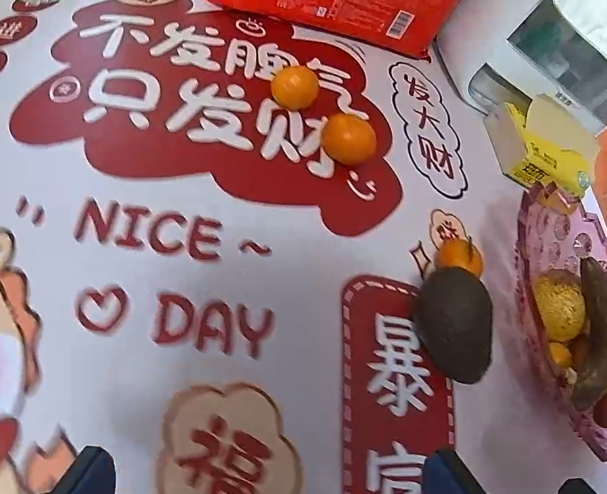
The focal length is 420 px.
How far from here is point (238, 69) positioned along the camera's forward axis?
1.204 ft

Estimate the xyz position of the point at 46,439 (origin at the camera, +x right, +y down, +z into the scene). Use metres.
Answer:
(-0.133, 0.093, 0.168)

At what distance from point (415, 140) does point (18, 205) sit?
363 millimetres

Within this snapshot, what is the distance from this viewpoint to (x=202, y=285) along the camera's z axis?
0.248 meters

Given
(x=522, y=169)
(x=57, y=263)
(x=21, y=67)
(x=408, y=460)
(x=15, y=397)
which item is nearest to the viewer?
(x=15, y=397)

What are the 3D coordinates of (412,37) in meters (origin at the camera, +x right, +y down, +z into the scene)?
(0.143, -0.279, 0.487)

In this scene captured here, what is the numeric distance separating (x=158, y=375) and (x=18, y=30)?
1.199ft

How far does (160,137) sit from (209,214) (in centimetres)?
7.6

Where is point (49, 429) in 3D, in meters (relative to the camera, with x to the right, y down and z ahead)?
(-0.132, 0.089, 0.172)

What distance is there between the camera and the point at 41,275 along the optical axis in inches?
8.25

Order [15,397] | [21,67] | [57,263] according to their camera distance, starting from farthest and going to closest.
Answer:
1. [21,67]
2. [57,263]
3. [15,397]

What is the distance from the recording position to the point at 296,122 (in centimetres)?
35.5

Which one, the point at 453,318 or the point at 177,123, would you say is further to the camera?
the point at 177,123

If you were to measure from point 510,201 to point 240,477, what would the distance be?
1.366ft

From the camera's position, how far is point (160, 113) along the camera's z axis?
30.3 cm

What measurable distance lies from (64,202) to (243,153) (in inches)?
5.35

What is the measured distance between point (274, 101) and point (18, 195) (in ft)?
0.740

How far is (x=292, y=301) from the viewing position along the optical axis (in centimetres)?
26.7

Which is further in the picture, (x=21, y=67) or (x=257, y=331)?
(x=21, y=67)

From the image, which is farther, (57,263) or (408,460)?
(408,460)

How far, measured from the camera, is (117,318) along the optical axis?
8.52 inches

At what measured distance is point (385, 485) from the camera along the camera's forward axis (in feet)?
0.754

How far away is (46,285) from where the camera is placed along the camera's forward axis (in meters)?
0.208
